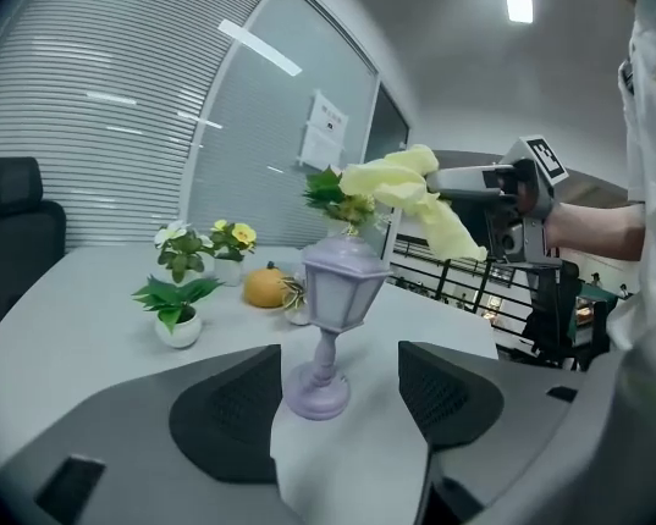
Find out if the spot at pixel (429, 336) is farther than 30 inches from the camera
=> nope
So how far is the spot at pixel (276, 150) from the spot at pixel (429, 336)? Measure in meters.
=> 1.031 meters
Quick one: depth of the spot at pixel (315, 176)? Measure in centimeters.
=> 43.8 centimeters
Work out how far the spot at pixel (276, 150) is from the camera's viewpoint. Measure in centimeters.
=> 86.2 centimeters
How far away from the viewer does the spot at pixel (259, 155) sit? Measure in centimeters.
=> 80.9 centimeters
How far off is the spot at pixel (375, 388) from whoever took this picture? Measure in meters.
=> 0.209 meters
